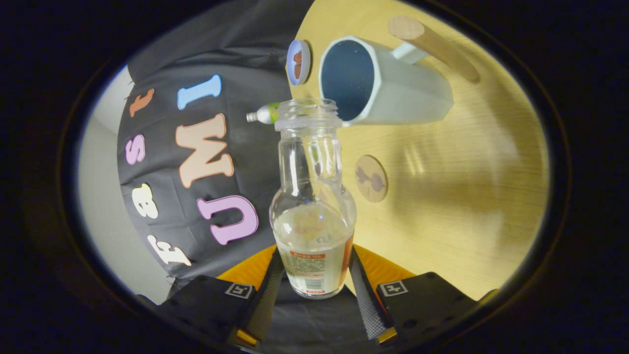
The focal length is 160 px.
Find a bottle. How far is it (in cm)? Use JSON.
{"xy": [313, 205], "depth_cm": 9.6}
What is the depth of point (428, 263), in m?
0.16
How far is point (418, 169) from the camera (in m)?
0.17
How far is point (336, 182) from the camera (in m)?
0.10
